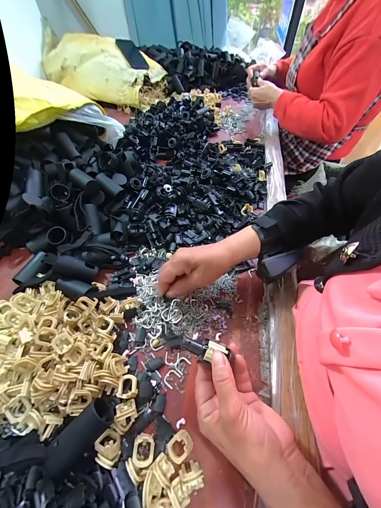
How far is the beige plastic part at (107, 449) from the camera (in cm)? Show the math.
Opposite edges: (108, 428), (108, 469)
Physical span ≈ 4.3 cm
Span in the image = 469 - 428 = 41 px
Focal length ≈ 210 px
Depth = focal length * physical span / span in the image = 210 * 4.3 / 41 = 22.0 cm
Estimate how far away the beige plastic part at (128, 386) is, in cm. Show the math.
Opposite edges: (126, 374), (126, 399)
Physical span ≈ 3.1 cm
Span in the image = 399 - 374 = 25 px
Depth = focal length * physical span / span in the image = 210 * 3.1 / 25 = 26.0 cm
